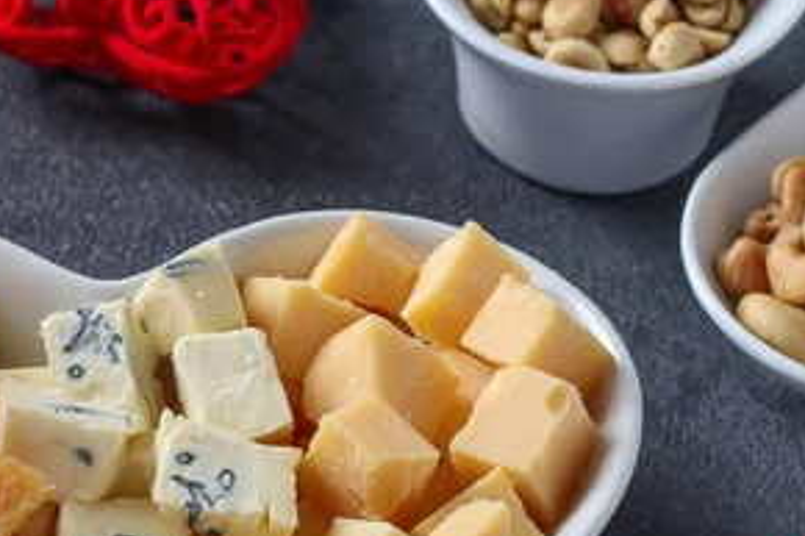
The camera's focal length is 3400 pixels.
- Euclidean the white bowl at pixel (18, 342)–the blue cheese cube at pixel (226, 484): 8.5 centimetres
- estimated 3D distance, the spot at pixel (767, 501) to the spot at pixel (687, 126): 10.6 centimetres
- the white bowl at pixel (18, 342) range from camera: 78.4 centimetres
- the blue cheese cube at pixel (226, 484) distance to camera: 71.9 centimetres
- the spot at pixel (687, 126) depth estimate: 85.6 centimetres
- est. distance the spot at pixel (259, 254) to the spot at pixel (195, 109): 11.3 centimetres
